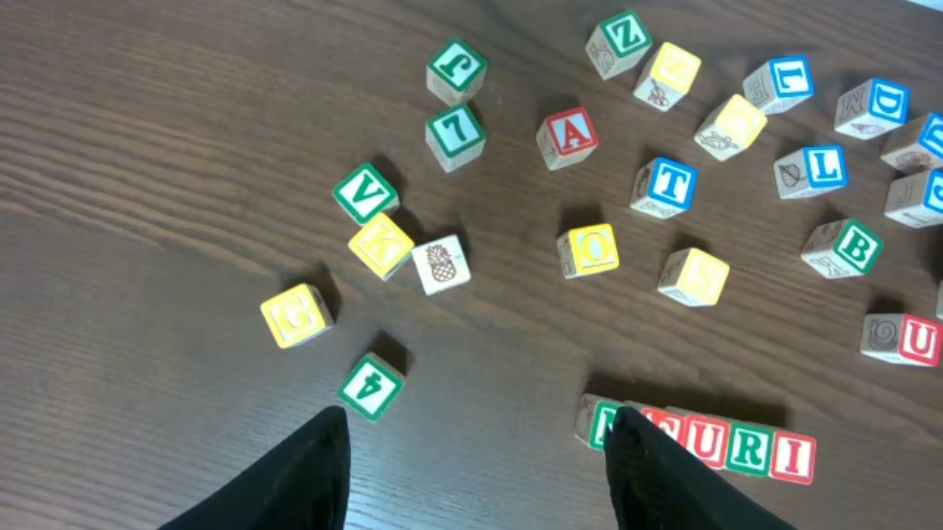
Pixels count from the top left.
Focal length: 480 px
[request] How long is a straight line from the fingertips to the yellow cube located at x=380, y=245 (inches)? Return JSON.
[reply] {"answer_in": 8.5}
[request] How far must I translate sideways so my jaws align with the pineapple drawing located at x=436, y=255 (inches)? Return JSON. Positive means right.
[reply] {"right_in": -0.9}
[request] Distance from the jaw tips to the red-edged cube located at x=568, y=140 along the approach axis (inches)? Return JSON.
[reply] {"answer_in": 9.9}
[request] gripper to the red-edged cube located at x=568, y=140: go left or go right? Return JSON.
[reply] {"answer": "right"}
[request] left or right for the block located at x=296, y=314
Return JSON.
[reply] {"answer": "left"}
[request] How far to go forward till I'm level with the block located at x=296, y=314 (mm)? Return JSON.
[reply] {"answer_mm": 174}
